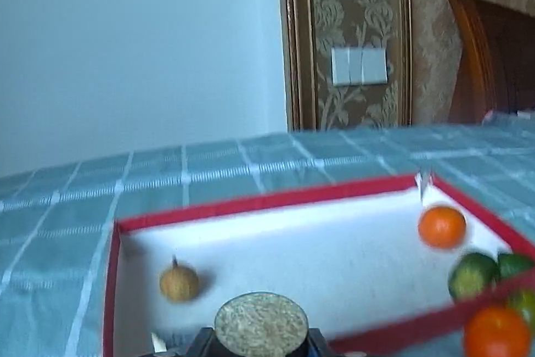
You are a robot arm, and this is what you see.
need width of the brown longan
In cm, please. 3.1
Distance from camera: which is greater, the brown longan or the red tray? brown longan
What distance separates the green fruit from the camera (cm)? 21.8
